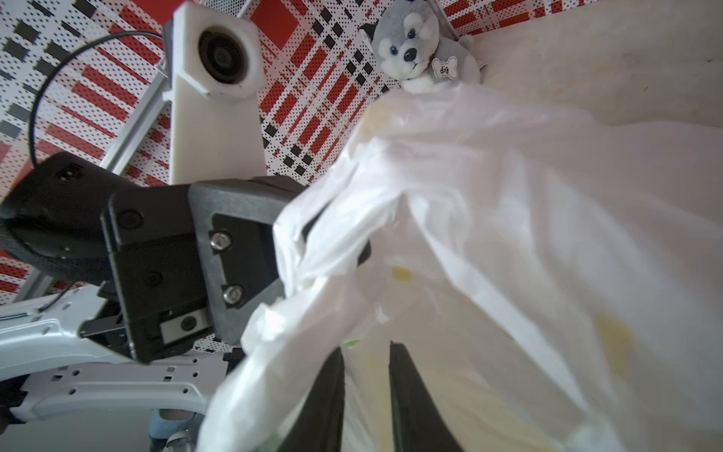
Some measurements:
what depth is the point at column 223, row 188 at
9.7 centimetres
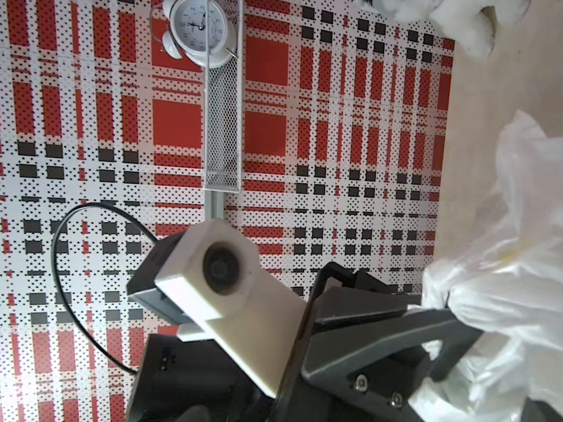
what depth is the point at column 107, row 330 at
67.6 centimetres
